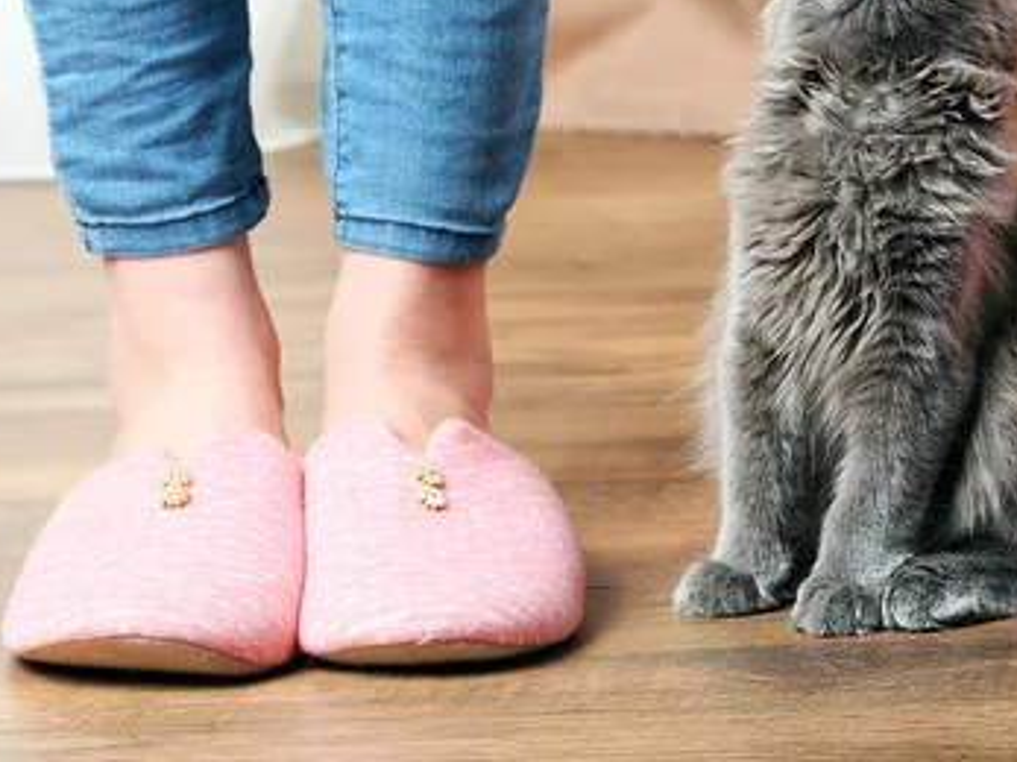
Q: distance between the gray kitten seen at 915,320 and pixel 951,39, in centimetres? 9.5 centimetres
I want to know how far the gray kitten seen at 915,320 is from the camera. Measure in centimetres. 123.8 centimetres
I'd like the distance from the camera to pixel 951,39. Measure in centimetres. 124.5 centimetres
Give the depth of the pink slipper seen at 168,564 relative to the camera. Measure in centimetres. 122.0 centimetres
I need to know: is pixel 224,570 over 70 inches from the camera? no
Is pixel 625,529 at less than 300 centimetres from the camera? yes
